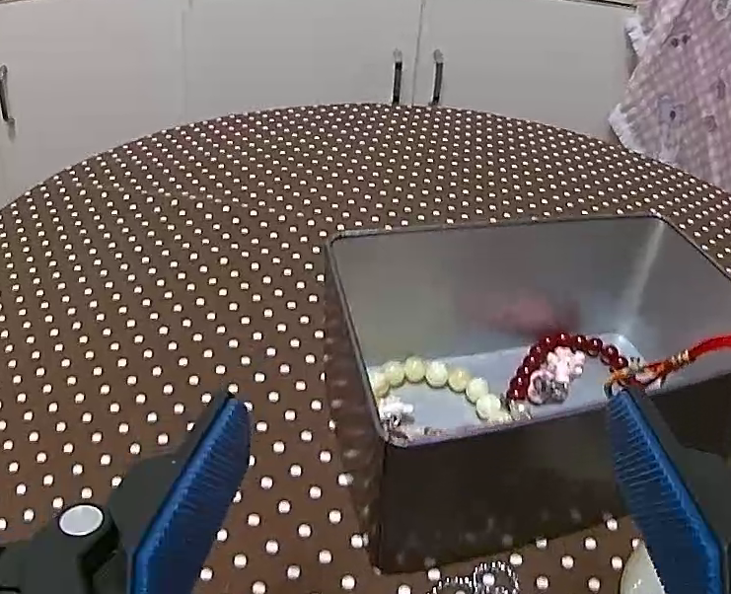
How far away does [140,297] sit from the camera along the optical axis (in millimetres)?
277

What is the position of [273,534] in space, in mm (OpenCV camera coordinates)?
(-31, 76, 185)

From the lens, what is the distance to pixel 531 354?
24.6cm

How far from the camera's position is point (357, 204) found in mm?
360

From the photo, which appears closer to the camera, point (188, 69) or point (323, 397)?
point (323, 397)

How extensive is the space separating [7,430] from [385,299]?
158 mm

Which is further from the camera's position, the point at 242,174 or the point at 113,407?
the point at 242,174

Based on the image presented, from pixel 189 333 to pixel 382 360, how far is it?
0.281 ft

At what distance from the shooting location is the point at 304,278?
0.30 m

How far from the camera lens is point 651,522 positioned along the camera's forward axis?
87 millimetres

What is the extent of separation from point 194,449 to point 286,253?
22.3 cm

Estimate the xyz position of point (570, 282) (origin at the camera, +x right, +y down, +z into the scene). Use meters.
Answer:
(0.084, -0.005, 0.241)

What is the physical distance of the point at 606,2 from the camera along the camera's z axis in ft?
3.01

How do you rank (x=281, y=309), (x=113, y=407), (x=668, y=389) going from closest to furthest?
(x=668, y=389) → (x=113, y=407) → (x=281, y=309)

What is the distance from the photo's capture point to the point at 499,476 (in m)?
0.15

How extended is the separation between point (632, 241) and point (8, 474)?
261 millimetres

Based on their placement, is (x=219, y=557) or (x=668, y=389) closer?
(x=668, y=389)

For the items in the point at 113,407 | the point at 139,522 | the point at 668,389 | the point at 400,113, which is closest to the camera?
the point at 139,522

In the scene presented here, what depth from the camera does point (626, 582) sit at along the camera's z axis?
0.535 feet

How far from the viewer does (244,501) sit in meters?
0.19

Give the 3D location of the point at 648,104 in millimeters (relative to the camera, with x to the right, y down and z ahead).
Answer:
(517, -350, 994)

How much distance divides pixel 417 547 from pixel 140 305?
17.4 centimetres

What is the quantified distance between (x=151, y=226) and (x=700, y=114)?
0.94m
